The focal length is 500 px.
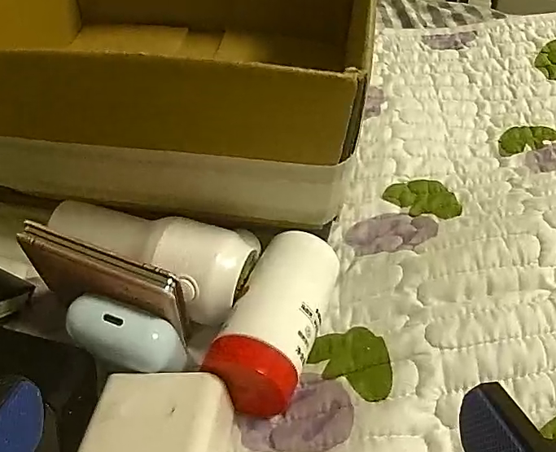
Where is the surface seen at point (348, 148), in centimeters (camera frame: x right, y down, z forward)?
(2.7, -3.0, 19.1)

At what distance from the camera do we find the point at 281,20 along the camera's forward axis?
1.112 ft

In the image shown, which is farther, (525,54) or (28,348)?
(525,54)

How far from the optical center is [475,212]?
24.1 cm

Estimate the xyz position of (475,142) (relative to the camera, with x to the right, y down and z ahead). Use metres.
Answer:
(0.123, -0.052, 0.292)

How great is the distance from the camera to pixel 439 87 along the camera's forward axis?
0.328 meters

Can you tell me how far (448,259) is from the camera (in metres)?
0.219

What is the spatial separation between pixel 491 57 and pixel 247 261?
256 millimetres

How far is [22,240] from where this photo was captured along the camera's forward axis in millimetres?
181

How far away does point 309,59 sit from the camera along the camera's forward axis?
0.340m

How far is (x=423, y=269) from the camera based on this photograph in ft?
0.719

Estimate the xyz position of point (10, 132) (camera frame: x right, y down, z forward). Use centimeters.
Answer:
(-11.7, -4.2, 19.5)

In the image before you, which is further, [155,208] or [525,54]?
[525,54]

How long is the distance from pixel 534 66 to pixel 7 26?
361 millimetres

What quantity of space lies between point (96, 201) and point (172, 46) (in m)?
0.166

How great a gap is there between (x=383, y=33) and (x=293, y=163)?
0.234 meters

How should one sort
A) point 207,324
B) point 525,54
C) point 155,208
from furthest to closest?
point 525,54, point 155,208, point 207,324

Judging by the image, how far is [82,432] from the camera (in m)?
0.168

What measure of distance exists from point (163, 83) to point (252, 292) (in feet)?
0.286

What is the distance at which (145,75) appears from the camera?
16.7 centimetres

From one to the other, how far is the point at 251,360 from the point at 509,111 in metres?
0.243

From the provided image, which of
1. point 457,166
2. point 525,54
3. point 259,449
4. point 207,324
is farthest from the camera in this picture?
point 525,54

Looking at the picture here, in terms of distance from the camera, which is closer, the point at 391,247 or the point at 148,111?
the point at 148,111
